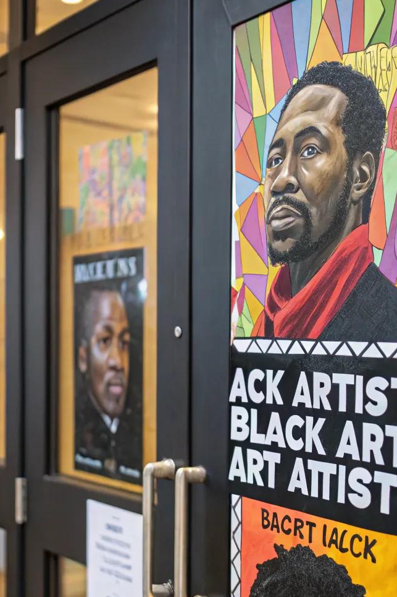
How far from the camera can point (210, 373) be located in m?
1.61

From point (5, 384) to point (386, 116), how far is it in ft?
4.83

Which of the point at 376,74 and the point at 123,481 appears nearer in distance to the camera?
the point at 376,74

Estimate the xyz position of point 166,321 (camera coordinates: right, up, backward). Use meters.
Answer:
(-0.07, -0.05, -1.74)

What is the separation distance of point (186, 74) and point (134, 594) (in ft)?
3.78

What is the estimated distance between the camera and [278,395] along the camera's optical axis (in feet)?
4.78

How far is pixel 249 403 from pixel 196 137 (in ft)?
1.83

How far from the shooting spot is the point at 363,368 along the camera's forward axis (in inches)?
51.6

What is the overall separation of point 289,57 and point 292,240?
32 centimetres

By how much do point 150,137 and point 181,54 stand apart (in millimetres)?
214

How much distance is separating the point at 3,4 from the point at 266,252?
144 cm

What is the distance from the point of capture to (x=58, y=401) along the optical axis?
2.17m

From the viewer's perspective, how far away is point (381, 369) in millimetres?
1285

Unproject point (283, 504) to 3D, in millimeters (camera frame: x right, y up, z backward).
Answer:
(151, -367, -1429)

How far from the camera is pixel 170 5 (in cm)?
178

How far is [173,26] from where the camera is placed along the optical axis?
1769 mm

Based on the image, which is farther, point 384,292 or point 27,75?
point 27,75

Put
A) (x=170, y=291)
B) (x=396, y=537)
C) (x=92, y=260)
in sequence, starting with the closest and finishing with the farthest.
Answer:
(x=396, y=537)
(x=170, y=291)
(x=92, y=260)

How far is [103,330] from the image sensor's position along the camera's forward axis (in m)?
2.02

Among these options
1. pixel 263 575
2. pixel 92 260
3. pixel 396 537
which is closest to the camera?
pixel 396 537

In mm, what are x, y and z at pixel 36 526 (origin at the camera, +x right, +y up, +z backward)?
(-451, -630, -2188)

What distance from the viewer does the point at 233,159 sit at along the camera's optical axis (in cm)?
159

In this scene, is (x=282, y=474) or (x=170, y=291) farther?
(x=170, y=291)
